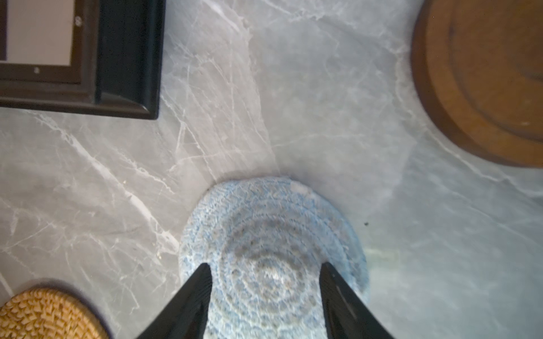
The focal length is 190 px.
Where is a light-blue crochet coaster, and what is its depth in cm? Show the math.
Position in the image: (264, 230)
Edge pixels: (179, 258), (364, 258)
Size in the image = 364 − 179 = 185 px
Actual size ≈ 10.5 cm
Distance = focal length × actual size ÷ size in the image = 190 × 10.5 ÷ 185 = 10.8 cm
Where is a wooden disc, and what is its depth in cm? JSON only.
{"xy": [478, 51], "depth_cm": 8.6}
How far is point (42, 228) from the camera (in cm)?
13.6
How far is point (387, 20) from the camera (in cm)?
9.8
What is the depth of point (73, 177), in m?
0.131
